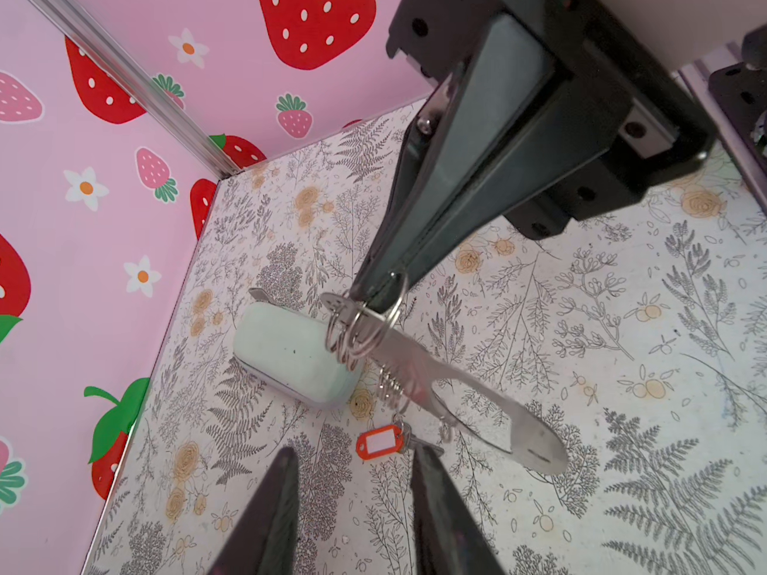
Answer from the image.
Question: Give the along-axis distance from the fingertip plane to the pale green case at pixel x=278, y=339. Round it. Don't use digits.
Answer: twenty-eight centimetres

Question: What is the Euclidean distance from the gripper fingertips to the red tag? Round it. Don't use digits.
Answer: thirty centimetres

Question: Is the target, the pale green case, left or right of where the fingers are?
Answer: left

